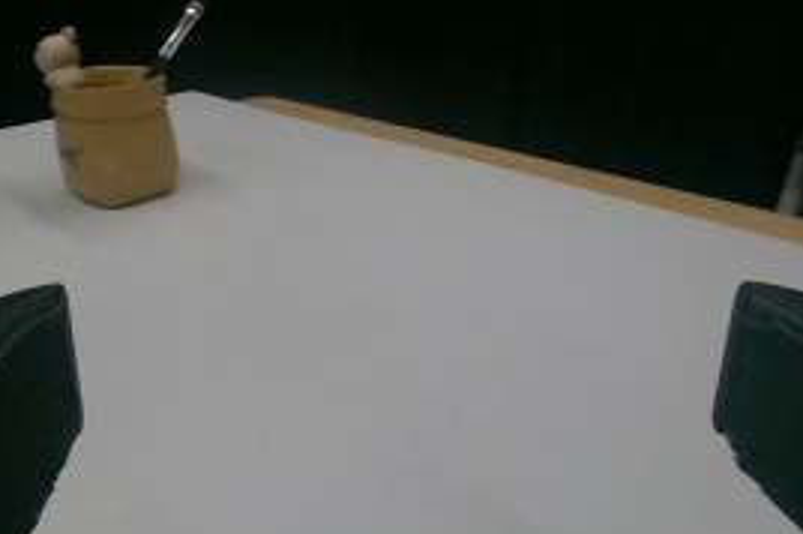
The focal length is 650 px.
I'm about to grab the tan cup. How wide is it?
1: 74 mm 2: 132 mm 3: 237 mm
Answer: 1
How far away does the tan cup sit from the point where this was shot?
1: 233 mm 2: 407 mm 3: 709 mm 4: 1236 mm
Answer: 2
